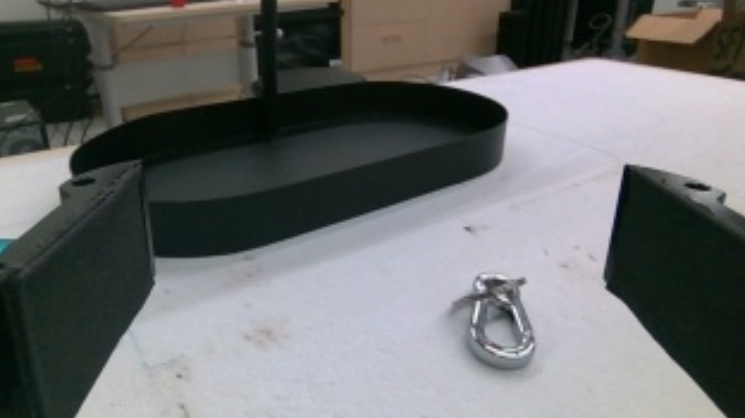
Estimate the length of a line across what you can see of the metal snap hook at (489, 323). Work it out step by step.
Actual span: about 2.4 cm
Opposite edges: (468, 327), (527, 316)
Span in the image = sqrt((527 - 468)^2 + (327 - 316)^2) = 60 px
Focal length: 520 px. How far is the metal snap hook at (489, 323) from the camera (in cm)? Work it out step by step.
Depth = focal length * actual span / span in the image = 520 * 2.4 / 60 = 20.8 cm
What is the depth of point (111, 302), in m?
0.078
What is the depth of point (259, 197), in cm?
24.5
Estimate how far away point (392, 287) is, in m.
0.224
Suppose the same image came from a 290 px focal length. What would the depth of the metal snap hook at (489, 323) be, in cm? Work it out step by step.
Depth = focal length * actual span / span in the image = 290 * 2.4 / 60 = 11.6 cm
